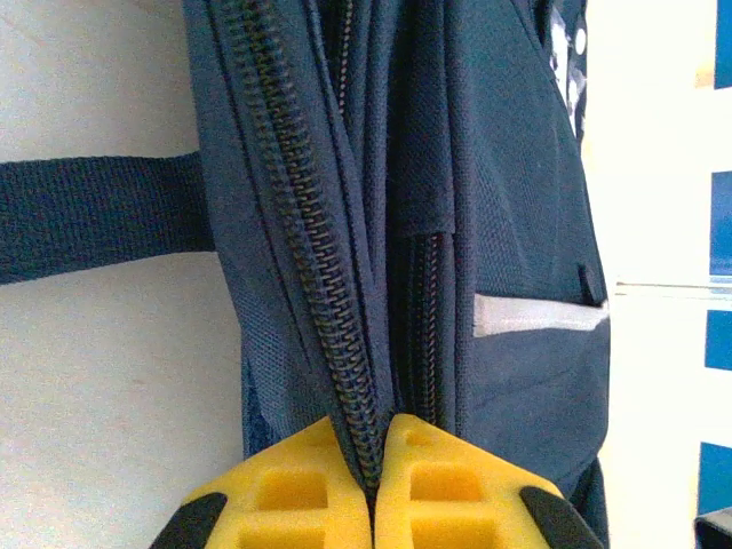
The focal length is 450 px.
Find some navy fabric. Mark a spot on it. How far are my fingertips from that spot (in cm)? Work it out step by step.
Where the fingertips would meet: at (374, 441), depth: about 9.4 cm
Navy fabric: at (74, 214), depth: about 9.8 cm
Ahead = object depth - fingertip depth = 9.8 - 9.4 = 0.4 cm
Right of the fingertips: about -6.6 cm
Down from the fingertips: about -4.8 cm
Distance = sqrt(ahead^2 + right^2 + down^2) = sqrt(0.4^2 + (-6.6)^2 + (-4.8)^2) = 8.2 cm
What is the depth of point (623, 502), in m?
0.643
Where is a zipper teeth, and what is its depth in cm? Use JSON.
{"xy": [270, 96], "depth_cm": 6.4}
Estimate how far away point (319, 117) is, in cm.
6.8
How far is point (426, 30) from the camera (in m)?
0.102
